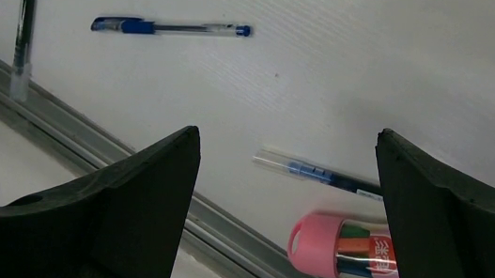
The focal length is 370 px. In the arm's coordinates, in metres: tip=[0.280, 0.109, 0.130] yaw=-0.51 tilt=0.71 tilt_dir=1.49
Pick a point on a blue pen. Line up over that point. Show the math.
Blue pen: at (108, 23)
Where the gripper would land: (350, 80)
Offset right in the image ≈ -0.204 m
Offset up in the image ≈ 0.037 m
Image right, in the arm's axes = (cos(yaw), sin(yaw)) = (cos(-0.51), sin(-0.51)) = (0.873, -0.488)
Image up, in the arm's axes = (-sin(yaw), cos(yaw)) = (0.488, 0.873)
Move = offset right × image right + offset up × image up = -0.204 × (0.873, -0.488) + 0.037 × (0.488, 0.873) = (-0.160, 0.132) m
Target = tip + move = (0.280, 0.109) + (-0.160, 0.132) = (0.120, 0.241) m
Length of the move = √((-0.160)² + 0.132²) = 0.207 m
Lined up to begin with (within 0.02 m)? 0.207 ≥ 0.02, so no
